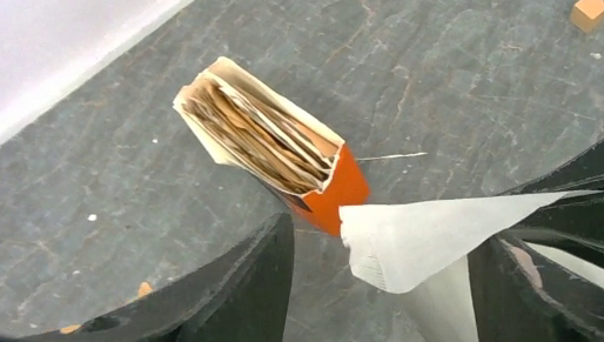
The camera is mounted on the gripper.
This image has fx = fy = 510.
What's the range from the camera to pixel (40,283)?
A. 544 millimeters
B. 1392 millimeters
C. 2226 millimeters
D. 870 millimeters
A

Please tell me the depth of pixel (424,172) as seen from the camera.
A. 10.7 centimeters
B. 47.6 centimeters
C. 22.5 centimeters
B

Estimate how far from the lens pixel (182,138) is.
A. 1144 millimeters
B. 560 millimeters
B

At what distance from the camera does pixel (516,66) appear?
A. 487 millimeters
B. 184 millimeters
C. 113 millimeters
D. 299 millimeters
A

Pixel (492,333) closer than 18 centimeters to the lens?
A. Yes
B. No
A

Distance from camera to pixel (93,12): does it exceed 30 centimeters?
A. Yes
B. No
A

